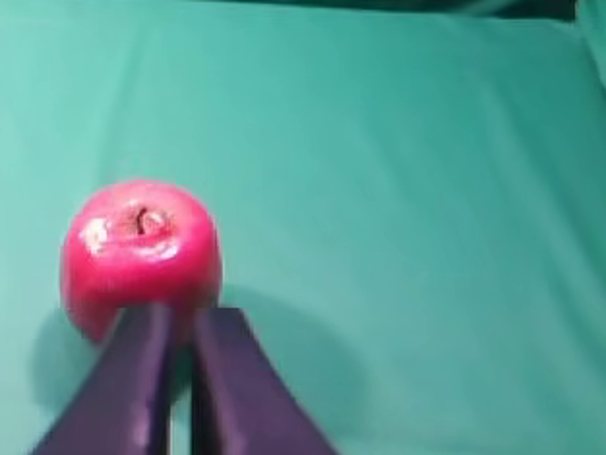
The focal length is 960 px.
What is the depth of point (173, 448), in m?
0.403
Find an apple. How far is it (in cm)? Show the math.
Position in the image: (144, 242)
Edge pixels: (62, 262), (219, 258)
Size in pixels = sqrt((219 - 62)^2 + (262 - 258)^2) = 157 px
True size ≈ 6.7 cm
Depth = focal length * true size / size in pixels = 960 * 6.7 / 157 = 41.0 cm
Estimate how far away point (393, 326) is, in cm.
45.4
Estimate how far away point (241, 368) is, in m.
0.101
